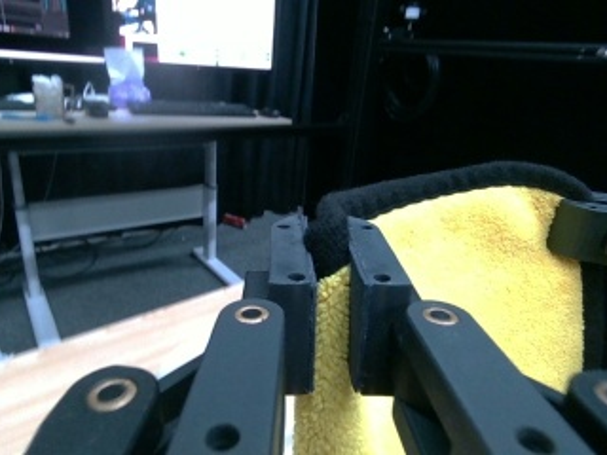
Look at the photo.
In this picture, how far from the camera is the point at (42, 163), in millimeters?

Approximately 1628 mm.

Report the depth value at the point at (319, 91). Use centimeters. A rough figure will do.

About 153 cm from the camera.

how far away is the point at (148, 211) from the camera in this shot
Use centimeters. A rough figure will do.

The point at (148, 211) sits about 171 cm away.

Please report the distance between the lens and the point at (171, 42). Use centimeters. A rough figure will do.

That's 151 cm.

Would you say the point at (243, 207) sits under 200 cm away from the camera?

No.

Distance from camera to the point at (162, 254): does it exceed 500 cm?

No.

